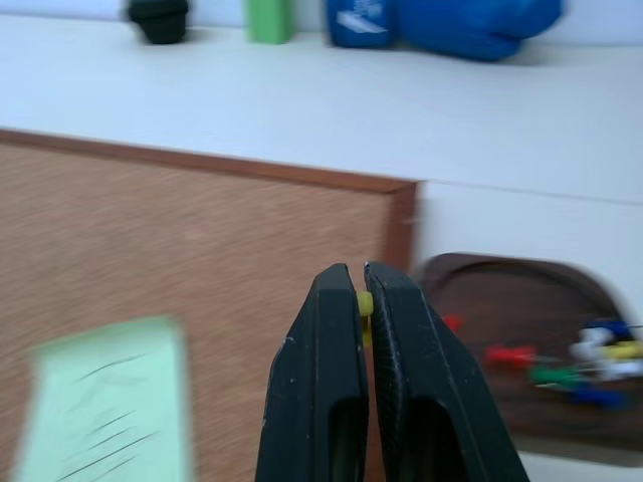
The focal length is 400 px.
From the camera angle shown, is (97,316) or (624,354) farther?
(97,316)

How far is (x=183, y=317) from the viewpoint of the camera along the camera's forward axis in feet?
0.54

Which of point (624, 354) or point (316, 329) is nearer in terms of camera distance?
point (316, 329)

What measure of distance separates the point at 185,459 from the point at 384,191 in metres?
0.17

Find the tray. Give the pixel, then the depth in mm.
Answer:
(521, 300), 166 mm

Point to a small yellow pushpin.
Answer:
[365, 302]

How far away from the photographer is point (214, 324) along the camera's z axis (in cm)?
16.1

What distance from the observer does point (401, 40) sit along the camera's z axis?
17.14 inches

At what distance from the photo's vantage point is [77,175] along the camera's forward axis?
0.25 metres

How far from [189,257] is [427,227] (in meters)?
0.12

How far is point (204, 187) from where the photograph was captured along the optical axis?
240 millimetres

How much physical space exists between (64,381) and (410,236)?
0.535 ft

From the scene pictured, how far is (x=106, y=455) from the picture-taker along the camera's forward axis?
12.1cm

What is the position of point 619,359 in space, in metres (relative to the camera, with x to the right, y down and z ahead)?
(0.108, 0.042, 0.138)

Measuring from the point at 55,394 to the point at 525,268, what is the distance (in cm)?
19.8

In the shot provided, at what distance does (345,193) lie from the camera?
23.7 centimetres

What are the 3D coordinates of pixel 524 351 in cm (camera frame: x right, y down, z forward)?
(7.8, 4.2, 14.7)

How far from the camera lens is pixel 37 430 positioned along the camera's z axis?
12.8 centimetres

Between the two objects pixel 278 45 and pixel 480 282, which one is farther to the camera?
pixel 278 45
